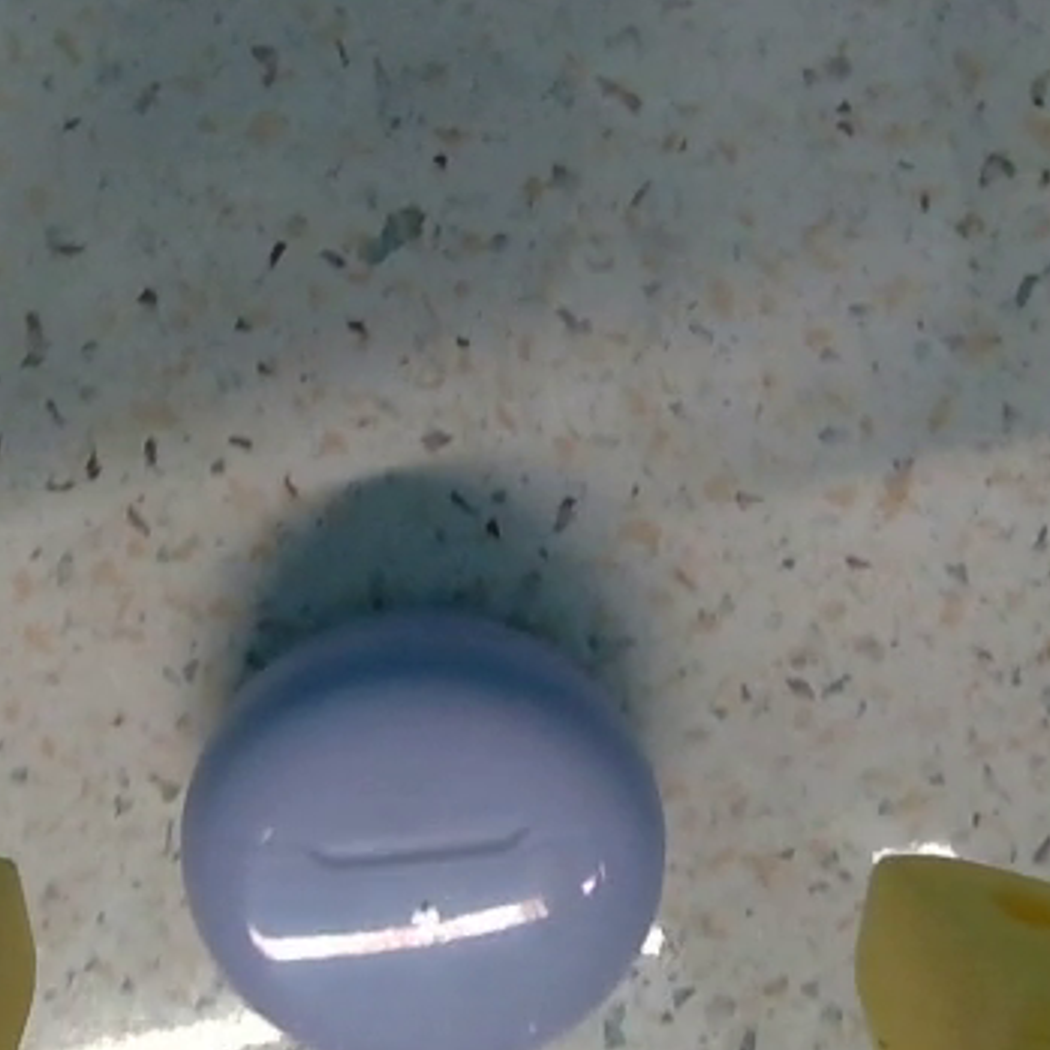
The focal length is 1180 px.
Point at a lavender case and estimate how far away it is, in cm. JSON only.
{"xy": [422, 837], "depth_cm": 11.2}
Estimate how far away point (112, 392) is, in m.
0.123
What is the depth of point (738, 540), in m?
0.126
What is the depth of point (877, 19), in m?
0.114
